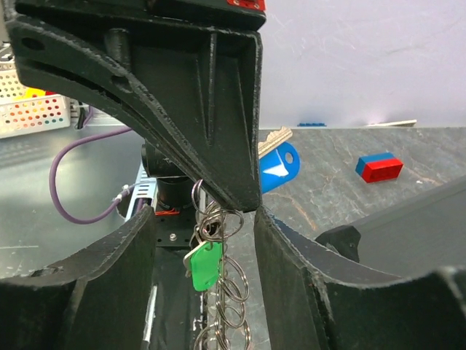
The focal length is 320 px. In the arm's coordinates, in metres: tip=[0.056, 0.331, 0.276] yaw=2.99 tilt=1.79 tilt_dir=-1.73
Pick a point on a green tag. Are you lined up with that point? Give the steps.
Green tag: at (206, 257)
Where the gripper would land if it went straight down: (204, 211)
Gap right in the image ≈ 0.001 m
Gap up in the image ≈ -0.010 m
Image right, in the arm's axes = (cos(yaw), sin(yaw)) = (cos(2.99), sin(2.99)) = (-0.989, 0.151)
Image up, in the arm's axes = (-sin(yaw), cos(yaw)) = (-0.151, -0.989)
Move = gap right × image right + gap up × image up = 0.001 × (-0.989, 0.151) + (-0.010) × (-0.151, -0.989) = (0.001, 0.010) m
New position = tip + move = (0.056, 0.331) + (0.001, 0.010) = (0.057, 0.341) m
Length of the move = √(0.001² + 0.010²) = 0.010 m
Lined up (within 0.02 m)? 0.010 < 0.02, so yes
